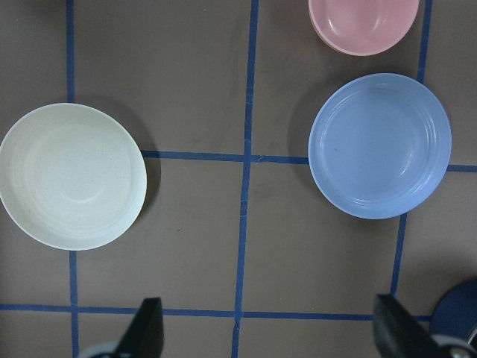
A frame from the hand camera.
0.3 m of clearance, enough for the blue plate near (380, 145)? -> Yes.
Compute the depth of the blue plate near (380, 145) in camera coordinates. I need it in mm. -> Roughly 495 mm.
